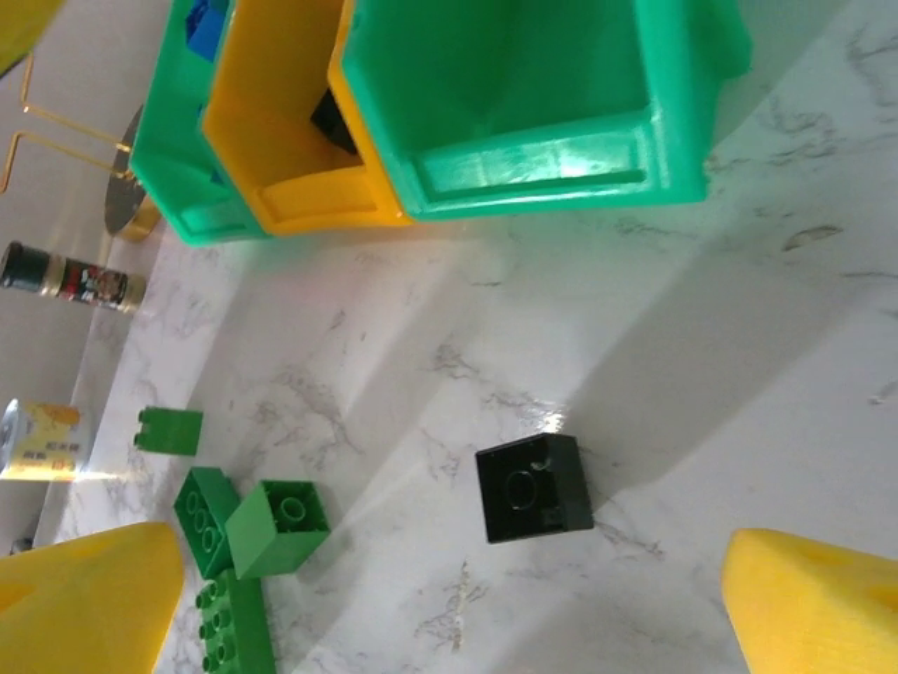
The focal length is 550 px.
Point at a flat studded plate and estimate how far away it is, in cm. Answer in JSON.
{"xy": [232, 625], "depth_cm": 28.4}
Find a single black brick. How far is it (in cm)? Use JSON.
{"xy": [533, 487], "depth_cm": 18.2}
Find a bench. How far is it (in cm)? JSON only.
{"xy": [786, 351], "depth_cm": 16.0}
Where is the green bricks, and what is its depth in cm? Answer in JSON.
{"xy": [277, 527], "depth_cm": 26.6}
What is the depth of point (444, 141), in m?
0.23
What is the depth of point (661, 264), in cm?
19.1
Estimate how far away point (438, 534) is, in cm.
23.2
